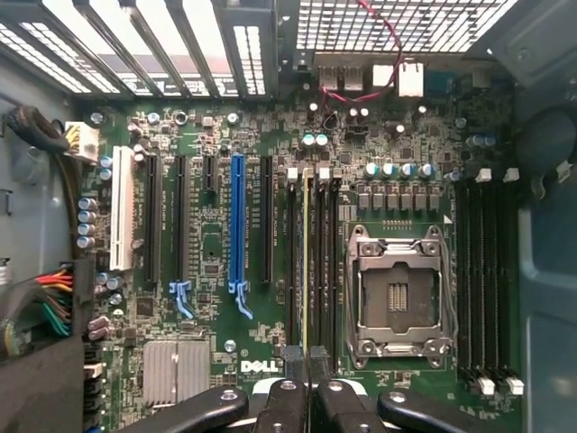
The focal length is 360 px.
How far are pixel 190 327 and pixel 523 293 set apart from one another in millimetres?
243

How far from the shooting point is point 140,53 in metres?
0.20

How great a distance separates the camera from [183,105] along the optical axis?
0.863ft

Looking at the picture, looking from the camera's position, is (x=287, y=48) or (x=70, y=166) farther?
(x=70, y=166)

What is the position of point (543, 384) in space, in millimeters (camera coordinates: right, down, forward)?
(174, 112, 239)

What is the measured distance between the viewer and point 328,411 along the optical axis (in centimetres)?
8.5

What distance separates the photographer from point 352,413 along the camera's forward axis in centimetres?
8.2

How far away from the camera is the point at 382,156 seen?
0.26m

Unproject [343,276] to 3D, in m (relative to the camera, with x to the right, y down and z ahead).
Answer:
(0.041, 0.040, 0.258)

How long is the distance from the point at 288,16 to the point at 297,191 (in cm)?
11.2

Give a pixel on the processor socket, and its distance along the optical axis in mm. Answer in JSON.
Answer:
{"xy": [397, 292], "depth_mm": 256}

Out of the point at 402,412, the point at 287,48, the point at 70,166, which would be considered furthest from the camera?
the point at 70,166

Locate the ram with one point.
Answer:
(305, 270)

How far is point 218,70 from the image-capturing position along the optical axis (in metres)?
0.22

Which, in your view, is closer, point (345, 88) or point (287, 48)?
point (287, 48)

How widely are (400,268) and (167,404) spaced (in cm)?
19.1

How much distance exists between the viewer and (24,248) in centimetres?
21.3

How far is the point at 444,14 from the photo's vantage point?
190 mm

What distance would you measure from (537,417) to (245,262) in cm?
23.1
